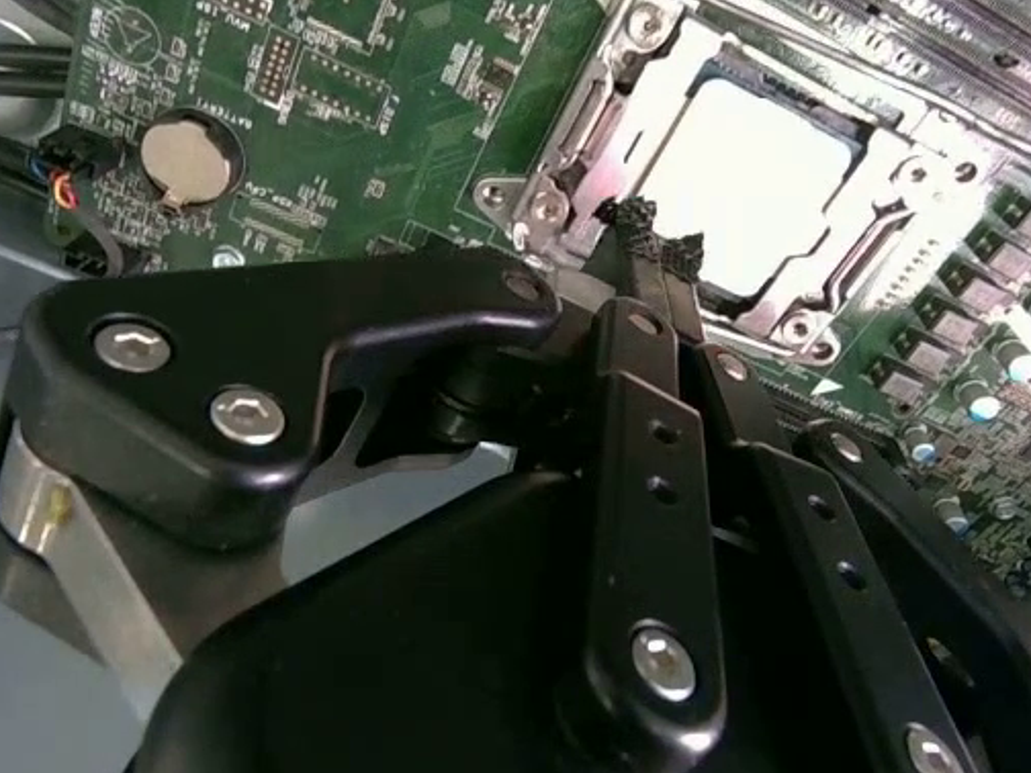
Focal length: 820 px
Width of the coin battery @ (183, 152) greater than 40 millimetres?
No.
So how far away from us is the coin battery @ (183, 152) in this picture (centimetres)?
18 centimetres.
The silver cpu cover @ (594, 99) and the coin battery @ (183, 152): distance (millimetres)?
93 millimetres.
